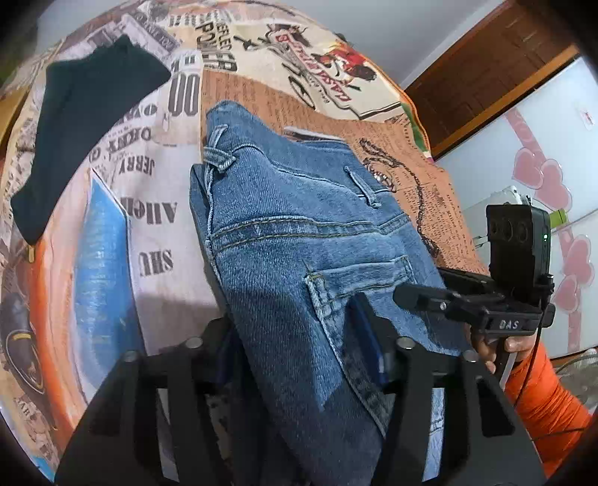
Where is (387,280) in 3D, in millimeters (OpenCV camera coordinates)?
(62, 28, 152)

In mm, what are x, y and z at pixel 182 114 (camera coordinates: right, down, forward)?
(-106, -114, 165)

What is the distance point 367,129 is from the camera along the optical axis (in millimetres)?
358

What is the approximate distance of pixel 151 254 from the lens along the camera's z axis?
12.0cm

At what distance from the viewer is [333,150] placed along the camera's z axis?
215 mm

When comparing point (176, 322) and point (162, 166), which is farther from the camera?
point (162, 166)

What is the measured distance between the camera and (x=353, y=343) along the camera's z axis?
0.10 m

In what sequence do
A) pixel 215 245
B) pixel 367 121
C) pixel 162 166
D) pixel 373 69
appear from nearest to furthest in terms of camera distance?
1. pixel 215 245
2. pixel 162 166
3. pixel 367 121
4. pixel 373 69

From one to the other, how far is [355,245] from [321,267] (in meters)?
0.04

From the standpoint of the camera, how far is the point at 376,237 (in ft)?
0.54

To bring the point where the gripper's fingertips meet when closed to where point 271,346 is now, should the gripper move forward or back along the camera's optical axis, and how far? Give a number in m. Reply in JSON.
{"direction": "back", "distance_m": 0.040}

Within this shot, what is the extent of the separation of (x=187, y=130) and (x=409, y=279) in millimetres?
229

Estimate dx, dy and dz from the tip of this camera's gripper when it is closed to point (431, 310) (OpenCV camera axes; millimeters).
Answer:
(97, 16, 13)

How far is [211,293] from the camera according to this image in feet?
0.42

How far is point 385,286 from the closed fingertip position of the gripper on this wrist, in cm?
6.3

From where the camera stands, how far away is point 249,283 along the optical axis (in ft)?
0.33

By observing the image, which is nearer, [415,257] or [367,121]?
[415,257]

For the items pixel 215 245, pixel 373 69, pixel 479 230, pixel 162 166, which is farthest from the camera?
pixel 479 230

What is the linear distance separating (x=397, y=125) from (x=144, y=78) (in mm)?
437

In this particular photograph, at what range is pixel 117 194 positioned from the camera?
11.9 centimetres

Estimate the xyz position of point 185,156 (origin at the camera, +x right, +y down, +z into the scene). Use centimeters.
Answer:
(-9.4, -6.9, 16.2)

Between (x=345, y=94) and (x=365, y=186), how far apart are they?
290 millimetres

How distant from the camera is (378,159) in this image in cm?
33.2

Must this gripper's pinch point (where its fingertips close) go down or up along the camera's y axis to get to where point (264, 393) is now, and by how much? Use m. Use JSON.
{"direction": "down", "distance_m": 0.033}

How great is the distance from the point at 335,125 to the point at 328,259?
0.942ft

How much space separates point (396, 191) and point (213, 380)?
322mm

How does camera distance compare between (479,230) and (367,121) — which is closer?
(367,121)
